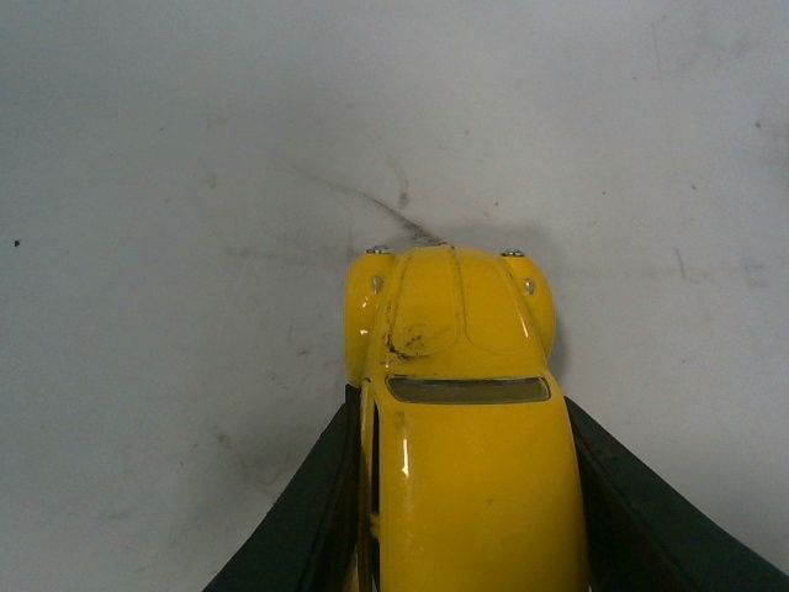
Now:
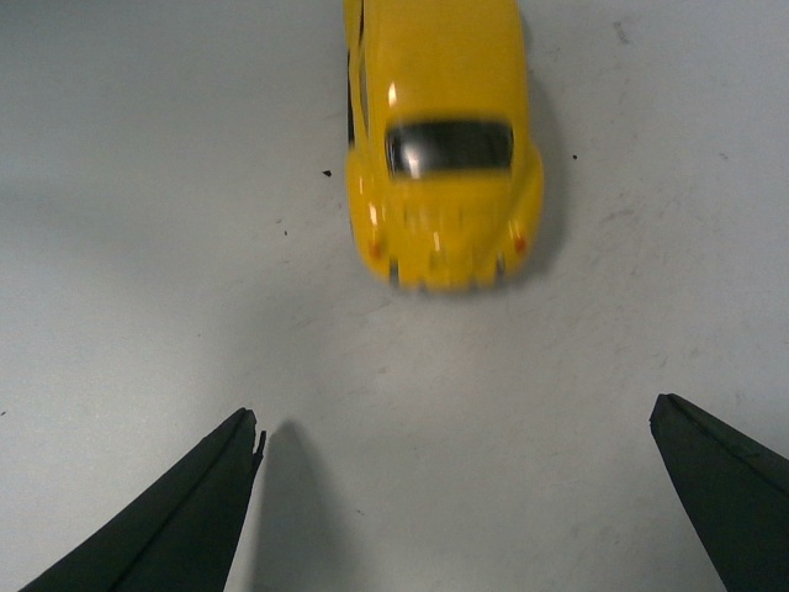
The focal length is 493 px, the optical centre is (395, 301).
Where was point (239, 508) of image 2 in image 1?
on the gripper
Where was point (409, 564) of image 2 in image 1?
out of view
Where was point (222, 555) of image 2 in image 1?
on the gripper
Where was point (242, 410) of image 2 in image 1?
on the gripper
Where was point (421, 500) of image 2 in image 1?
out of view
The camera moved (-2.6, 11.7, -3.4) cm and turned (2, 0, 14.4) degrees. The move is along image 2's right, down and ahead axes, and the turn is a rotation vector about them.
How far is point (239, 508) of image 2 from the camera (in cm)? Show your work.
Same point in image 1: it moves with the camera, so can't triangulate
Depth: about 9.0 cm
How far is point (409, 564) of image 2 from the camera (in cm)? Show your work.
Same point in image 1: out of view, so can't triangulate
Depth: about 10.5 cm
